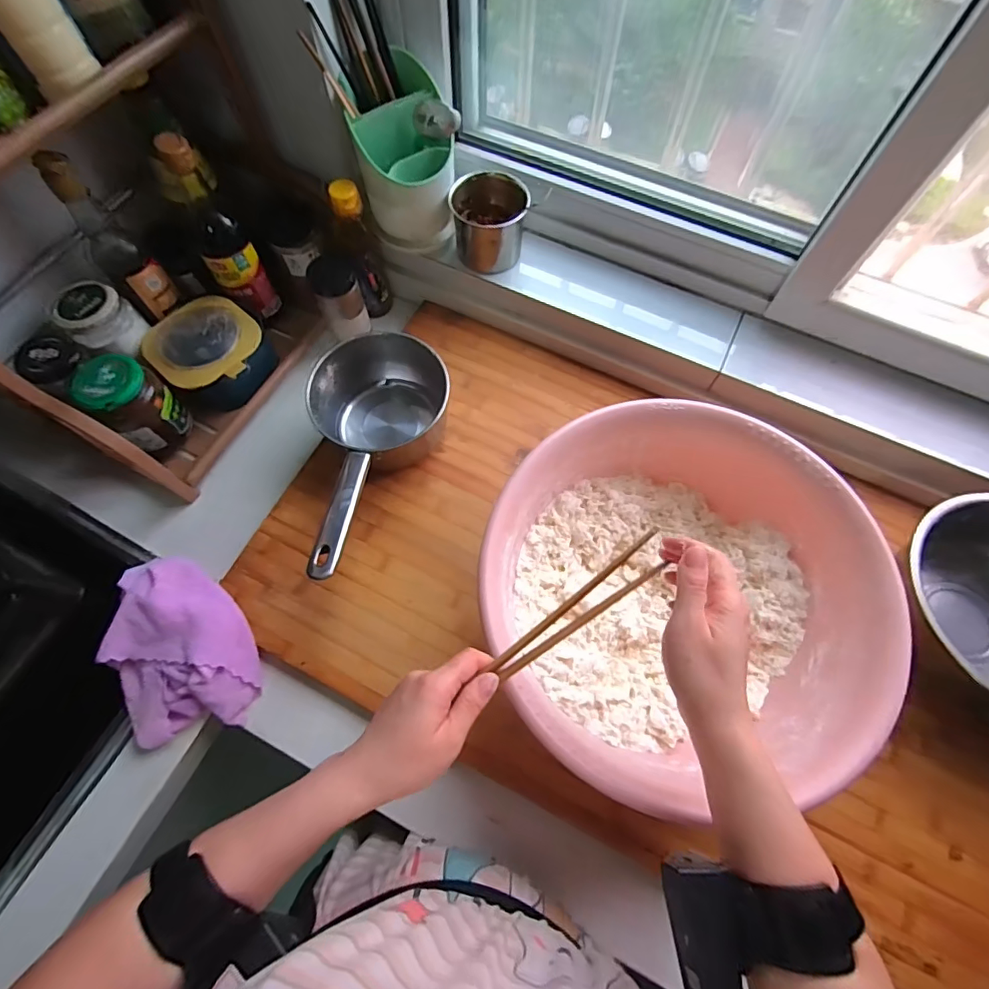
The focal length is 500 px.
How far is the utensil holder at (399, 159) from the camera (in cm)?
60.2
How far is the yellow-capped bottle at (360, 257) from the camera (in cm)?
63.4
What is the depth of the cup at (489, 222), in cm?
63.0
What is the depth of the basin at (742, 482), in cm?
47.0
